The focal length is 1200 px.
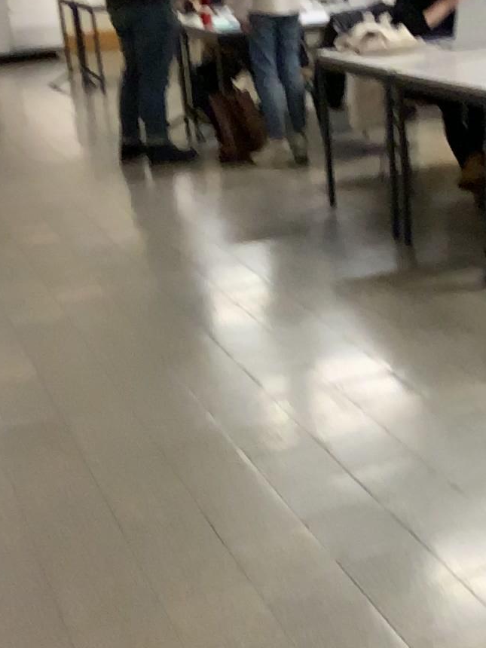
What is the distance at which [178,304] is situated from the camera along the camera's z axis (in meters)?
4.58

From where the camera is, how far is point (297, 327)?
420 cm

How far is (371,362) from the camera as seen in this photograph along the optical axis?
3.82 meters

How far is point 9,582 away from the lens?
8.97ft

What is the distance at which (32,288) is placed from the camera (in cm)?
499

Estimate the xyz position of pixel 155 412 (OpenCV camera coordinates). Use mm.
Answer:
(-258, 264, 3604)

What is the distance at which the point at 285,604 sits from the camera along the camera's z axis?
8.21 feet

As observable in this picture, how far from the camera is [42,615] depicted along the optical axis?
102 inches

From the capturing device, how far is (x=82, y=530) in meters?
2.93

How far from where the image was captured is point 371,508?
287 centimetres
